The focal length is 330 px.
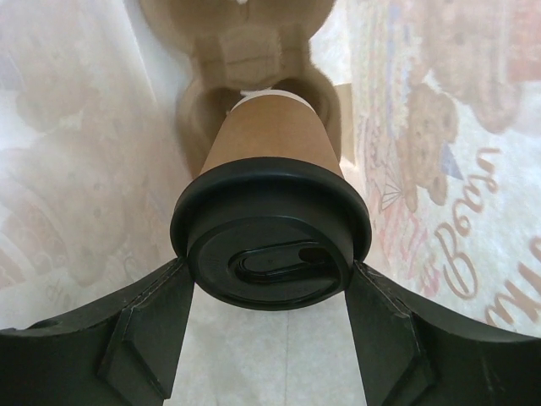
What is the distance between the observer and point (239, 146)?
14.4cm

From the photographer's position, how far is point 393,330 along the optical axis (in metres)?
0.080

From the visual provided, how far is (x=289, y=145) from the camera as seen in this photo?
13.9cm

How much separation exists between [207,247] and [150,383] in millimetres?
55

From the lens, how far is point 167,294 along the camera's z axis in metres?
0.101

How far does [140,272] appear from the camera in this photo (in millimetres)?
251

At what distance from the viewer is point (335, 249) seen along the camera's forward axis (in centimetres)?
12.5

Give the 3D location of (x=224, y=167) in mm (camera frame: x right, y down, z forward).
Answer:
(-17, -13, 128)

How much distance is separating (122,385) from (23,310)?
17.7cm

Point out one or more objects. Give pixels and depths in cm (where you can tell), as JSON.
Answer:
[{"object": "black lid", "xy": [270, 249], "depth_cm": 13.5}, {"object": "takeout coffee", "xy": [269, 161], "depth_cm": 12.5}, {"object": "bear-printed paper bag", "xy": [439, 168]}, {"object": "pulp cup carrier", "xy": [241, 51]}]

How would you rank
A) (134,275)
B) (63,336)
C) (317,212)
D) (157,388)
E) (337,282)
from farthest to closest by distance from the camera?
(134,275)
(337,282)
(317,212)
(157,388)
(63,336)

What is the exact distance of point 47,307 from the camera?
0.688 feet

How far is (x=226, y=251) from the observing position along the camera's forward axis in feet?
0.445

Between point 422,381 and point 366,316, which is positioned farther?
point 366,316

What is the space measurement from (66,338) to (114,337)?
0.055ft

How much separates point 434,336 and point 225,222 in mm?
79

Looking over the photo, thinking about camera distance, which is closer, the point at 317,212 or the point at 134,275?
the point at 317,212

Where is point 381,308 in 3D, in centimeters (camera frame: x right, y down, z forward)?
(3.0, 2.8, 8.8)
